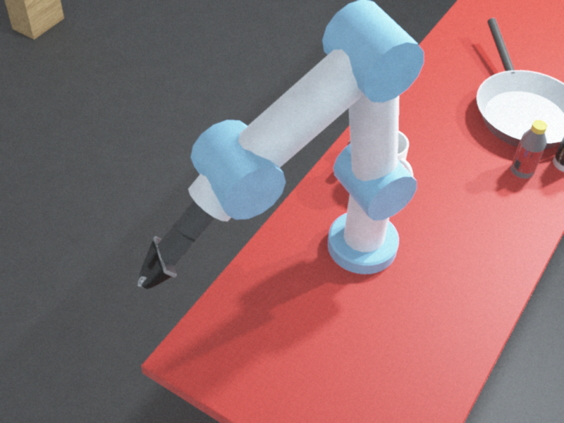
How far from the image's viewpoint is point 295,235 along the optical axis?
1.530 m

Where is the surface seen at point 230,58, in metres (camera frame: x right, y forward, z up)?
(-0.196, 2.987, 0.587)

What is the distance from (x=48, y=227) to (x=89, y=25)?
102.9 cm

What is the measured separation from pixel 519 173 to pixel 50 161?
5.232 ft

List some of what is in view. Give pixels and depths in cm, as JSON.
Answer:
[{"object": "bottle", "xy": [530, 150], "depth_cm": 159.1}]

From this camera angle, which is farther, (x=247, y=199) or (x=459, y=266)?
(x=459, y=266)

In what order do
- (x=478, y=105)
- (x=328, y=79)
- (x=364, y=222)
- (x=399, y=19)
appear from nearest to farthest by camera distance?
(x=328, y=79), (x=364, y=222), (x=478, y=105), (x=399, y=19)

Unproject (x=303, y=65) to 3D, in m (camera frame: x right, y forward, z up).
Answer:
(0.082, 2.975, 0.558)

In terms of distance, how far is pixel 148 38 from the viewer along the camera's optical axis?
3.049 meters

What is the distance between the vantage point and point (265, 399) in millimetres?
1301

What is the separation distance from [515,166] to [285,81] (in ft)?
4.624

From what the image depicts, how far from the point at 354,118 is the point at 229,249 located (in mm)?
1240

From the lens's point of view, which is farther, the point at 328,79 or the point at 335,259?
the point at 335,259

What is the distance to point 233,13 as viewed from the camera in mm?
3175

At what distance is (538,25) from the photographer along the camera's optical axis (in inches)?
79.02

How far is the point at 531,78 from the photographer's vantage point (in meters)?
1.816

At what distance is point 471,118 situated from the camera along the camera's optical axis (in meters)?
1.769

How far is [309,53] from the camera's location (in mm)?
3020
